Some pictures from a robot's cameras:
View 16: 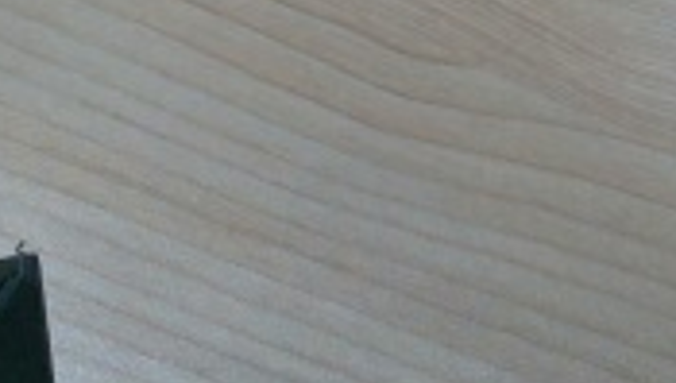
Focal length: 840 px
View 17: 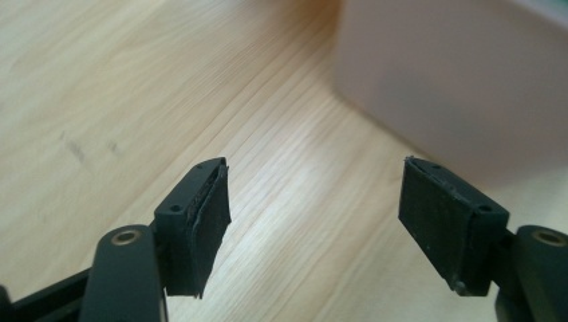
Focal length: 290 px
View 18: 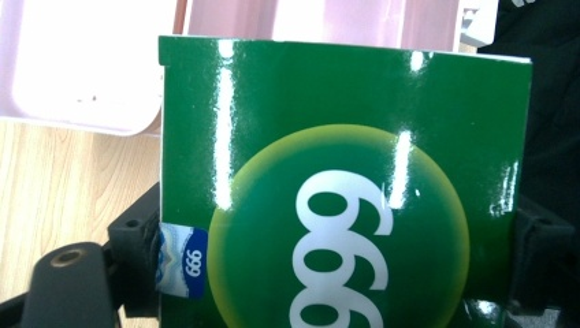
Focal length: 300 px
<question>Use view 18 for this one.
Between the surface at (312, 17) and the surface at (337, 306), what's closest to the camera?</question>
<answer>Weighing the surface at (312, 17) against the surface at (337, 306) for camera distance, the nearer is the surface at (337, 306).</answer>
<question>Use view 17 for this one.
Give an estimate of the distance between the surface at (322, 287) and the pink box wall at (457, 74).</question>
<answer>The vector from the surface at (322, 287) to the pink box wall at (457, 74) has a length of 140 millimeters.</answer>
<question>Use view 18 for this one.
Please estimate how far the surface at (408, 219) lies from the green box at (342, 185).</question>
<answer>The distance from the surface at (408, 219) to the green box at (342, 185) is 17 millimeters.</answer>
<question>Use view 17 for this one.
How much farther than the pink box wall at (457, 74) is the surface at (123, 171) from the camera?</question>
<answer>Behind the pink box wall at (457, 74), at a greater camera distance, sits the surface at (123, 171), by 63 millimeters.</answer>
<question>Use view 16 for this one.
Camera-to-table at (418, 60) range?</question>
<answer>Seen from the camera, the table at (418, 60) lies at a depth of 169 millimeters.</answer>
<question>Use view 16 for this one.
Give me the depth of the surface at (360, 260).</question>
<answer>The depth of the surface at (360, 260) is 145 millimeters.</answer>
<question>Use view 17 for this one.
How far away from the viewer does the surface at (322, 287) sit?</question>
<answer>The depth of the surface at (322, 287) is 179 millimeters.</answer>
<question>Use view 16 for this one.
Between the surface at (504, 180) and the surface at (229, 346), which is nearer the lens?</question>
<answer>Between the surface at (229, 346) and the surface at (504, 180), the one more in the foreground is the surface at (229, 346).</answer>
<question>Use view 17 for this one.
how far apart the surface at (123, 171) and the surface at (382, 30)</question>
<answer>The segment joining the surface at (123, 171) and the surface at (382, 30) has a length of 186 millimeters.</answer>
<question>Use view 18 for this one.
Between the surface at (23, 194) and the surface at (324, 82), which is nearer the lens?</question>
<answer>In the comparison between the surface at (324, 82) and the surface at (23, 194), the closer to the camera is the surface at (324, 82).</answer>
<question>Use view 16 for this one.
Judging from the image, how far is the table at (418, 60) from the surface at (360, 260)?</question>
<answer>The direct distance between the table at (418, 60) and the surface at (360, 260) works out to 47 millimeters.</answer>
